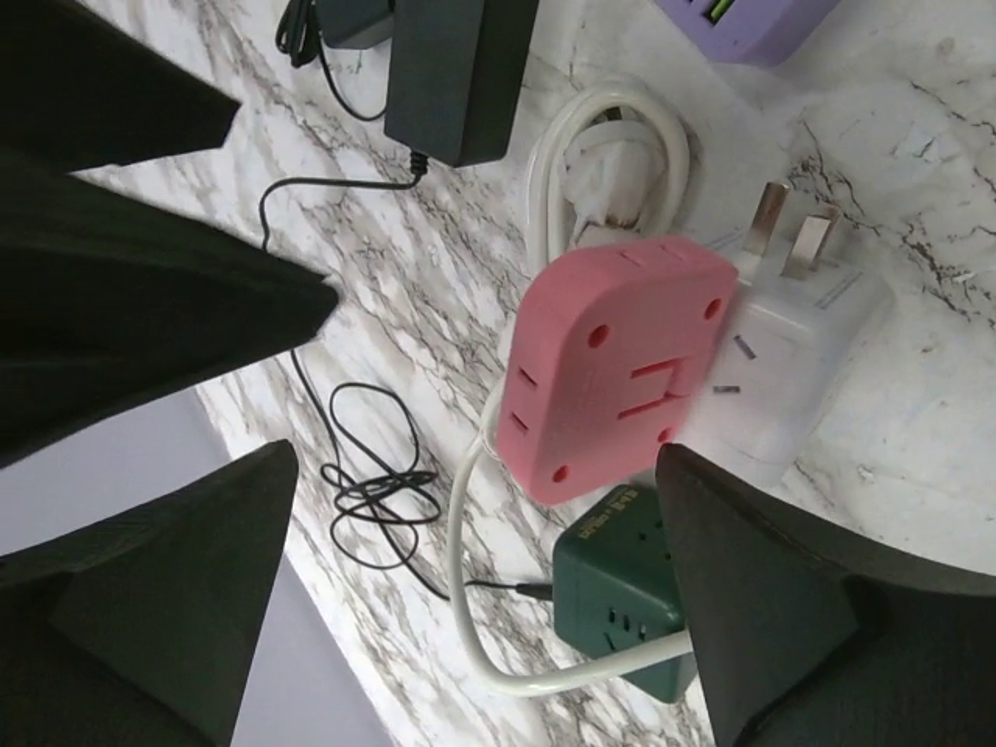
After rotating the image 180 degrees, does the boxy black power adapter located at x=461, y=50 appear to the left of the purple power strip?
=> no
When listing objects in order starting from the image's left edge, does the purple power strip come after or before the gripper?
=> after
